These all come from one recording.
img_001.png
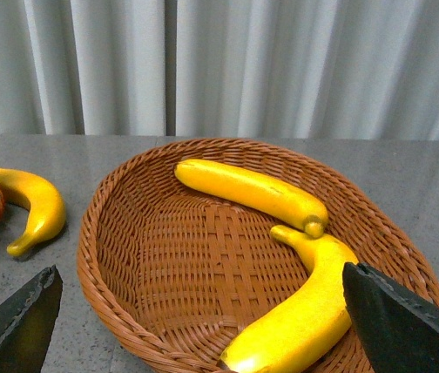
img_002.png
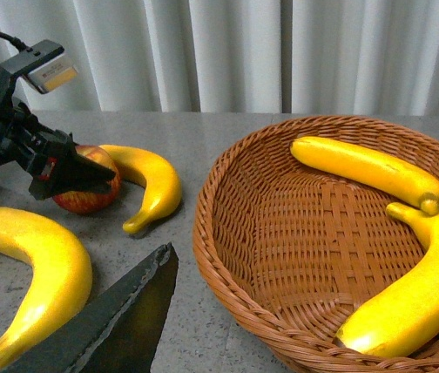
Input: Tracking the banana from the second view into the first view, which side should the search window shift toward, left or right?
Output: Left.
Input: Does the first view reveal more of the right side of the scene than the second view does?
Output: Yes.
